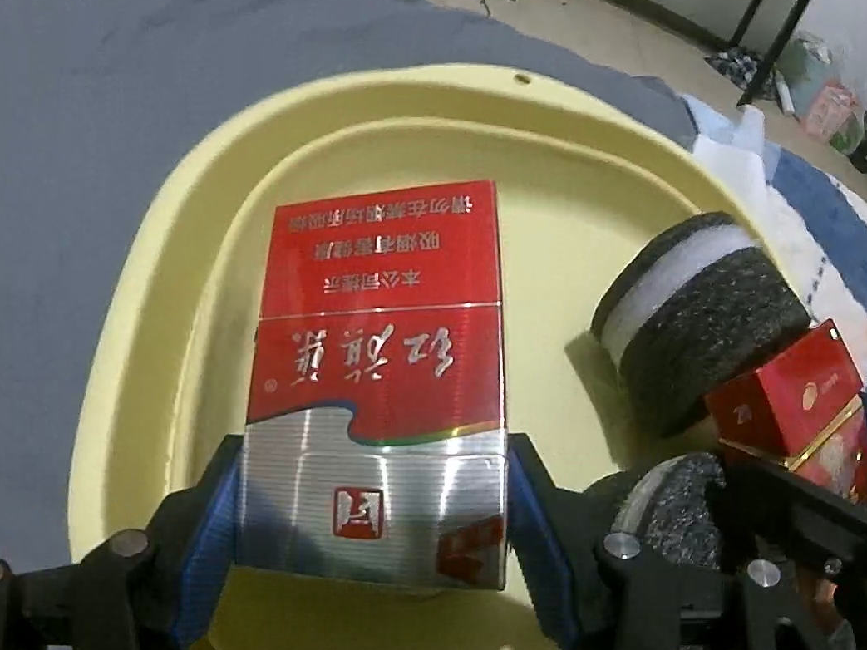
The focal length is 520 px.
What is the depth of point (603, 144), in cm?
19.5
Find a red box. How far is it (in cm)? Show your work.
Location: (375, 437)
Opposite edges: (250, 384), (503, 384)
Apparent size = 503 - 250 = 253 px
Real size ~ 5.3 cm
Depth = focal length * real size / apparent size = 520 * 5.3 / 253 = 10.9 cm
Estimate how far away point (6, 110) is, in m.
0.203
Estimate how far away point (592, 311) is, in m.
0.180
